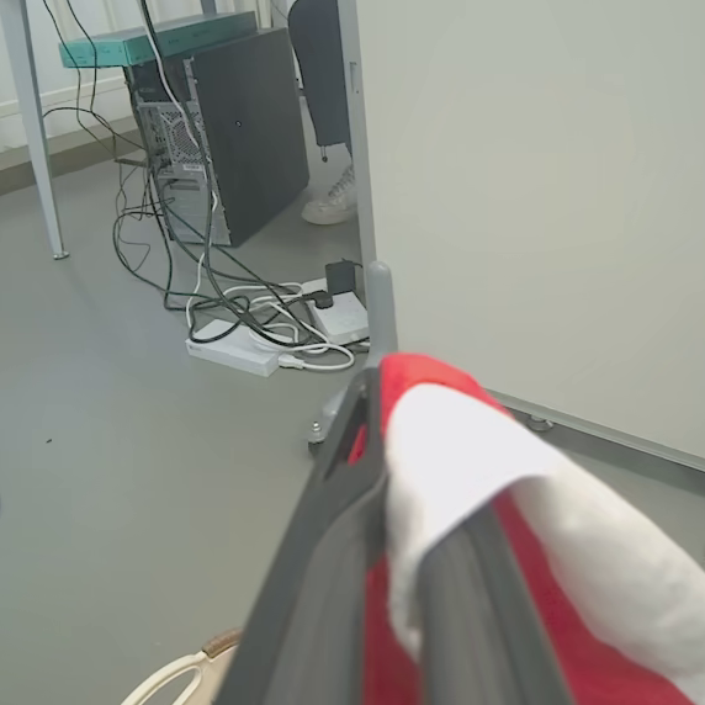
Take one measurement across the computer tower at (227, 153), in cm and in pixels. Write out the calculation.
Actual size ≈ 47.0 cm
Endpoints: (206, 46), (245, 240)
Size in the image = √((245 − 206)² + (240 − 46)²) = 198 px
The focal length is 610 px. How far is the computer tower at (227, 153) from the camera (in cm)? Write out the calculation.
Distance = focal length × actual size ÷ size in the image = 610 × 47.0 ÷ 198 = 144.8 cm
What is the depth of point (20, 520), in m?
0.822
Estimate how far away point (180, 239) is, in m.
1.571
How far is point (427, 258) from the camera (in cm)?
81.7
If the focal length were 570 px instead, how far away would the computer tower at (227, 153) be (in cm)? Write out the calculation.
Distance = focal length × actual size ÷ size in the image = 570 × 47.0 ÷ 198 = 135.3 cm
